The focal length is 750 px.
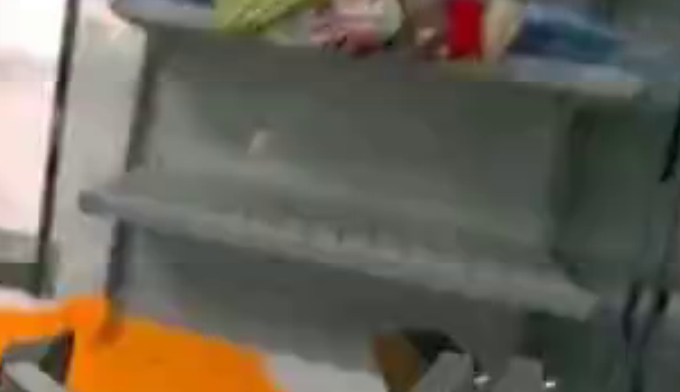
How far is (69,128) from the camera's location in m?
1.257

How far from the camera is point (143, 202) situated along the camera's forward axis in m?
1.268

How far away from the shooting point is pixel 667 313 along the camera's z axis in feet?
4.153

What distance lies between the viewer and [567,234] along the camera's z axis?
55.97 inches

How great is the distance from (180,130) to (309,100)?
25.2cm

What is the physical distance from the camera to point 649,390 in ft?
4.440

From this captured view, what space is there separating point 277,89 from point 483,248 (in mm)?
455

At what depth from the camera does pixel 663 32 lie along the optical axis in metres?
1.273

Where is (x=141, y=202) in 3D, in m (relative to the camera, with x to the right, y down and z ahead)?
(-0.346, 0.012, 1.270)

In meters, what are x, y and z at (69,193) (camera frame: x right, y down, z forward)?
(-0.500, -0.004, 1.325)

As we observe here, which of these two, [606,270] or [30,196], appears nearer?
[606,270]

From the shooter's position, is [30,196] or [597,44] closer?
[597,44]

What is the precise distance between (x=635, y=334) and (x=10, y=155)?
157.1 centimetres

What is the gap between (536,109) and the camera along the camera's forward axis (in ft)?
4.504

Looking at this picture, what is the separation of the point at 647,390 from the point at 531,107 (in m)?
0.509

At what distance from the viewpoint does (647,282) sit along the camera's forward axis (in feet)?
4.004

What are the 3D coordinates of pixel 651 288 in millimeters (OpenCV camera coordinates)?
(462, 140, 1232)

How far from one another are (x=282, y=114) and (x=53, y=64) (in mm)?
857

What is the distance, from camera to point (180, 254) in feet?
4.821

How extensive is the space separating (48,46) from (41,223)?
799 mm
